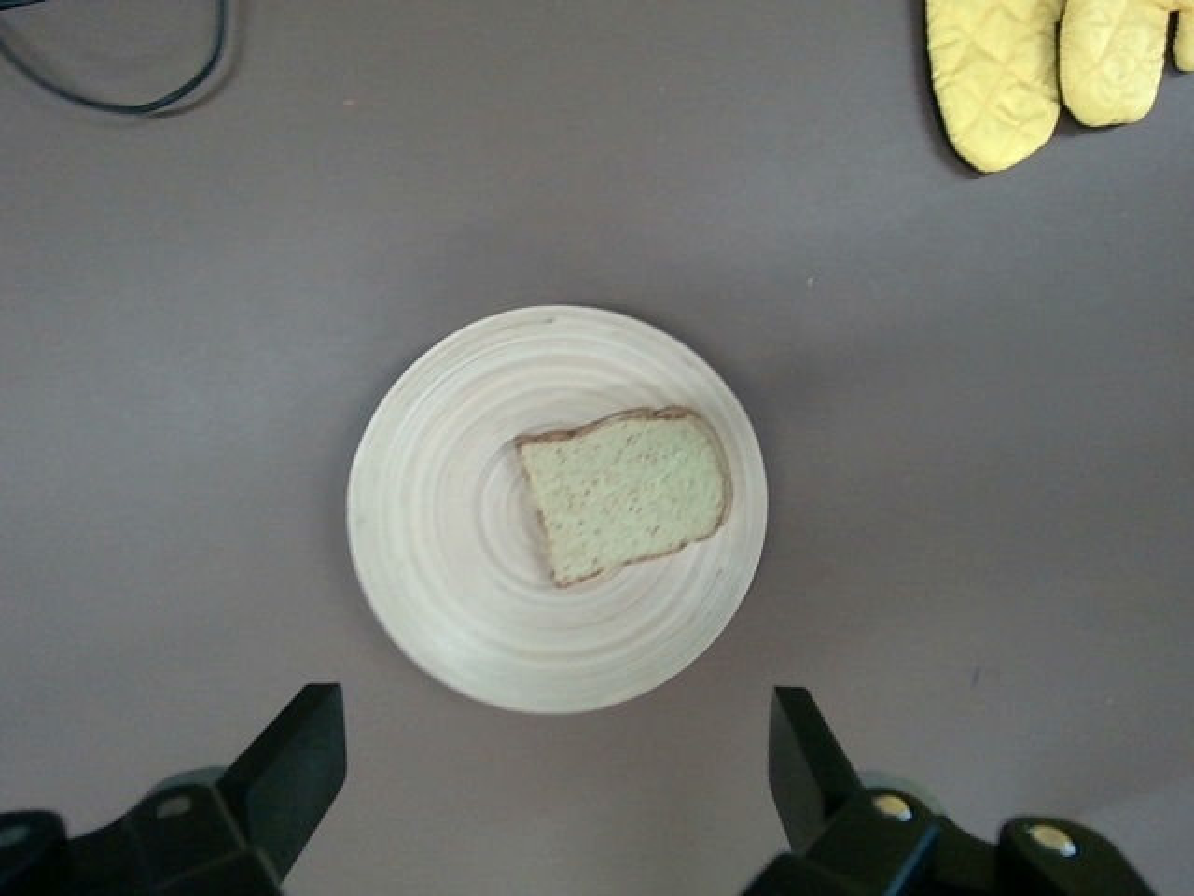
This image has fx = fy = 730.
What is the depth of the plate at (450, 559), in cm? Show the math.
True span ≈ 30.5 cm
Edges: (347, 509), (765, 509)
Span in pixels = 765 - 347 = 418 px
Depth = focal length × true span / span in pixels = 730 × 30.5 / 418 = 53.3 cm
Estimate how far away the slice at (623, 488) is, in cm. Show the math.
True span ≈ 14.1 cm
Edges: (538, 512), (725, 461)
Span in pixels = √((725 - 538)² + (512 - 461)²) = 194 px
Depth = focal length × true span / span in pixels = 730 × 14.1 / 194 = 53.1 cm
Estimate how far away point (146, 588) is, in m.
0.525
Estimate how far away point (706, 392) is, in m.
0.525
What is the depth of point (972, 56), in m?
0.531
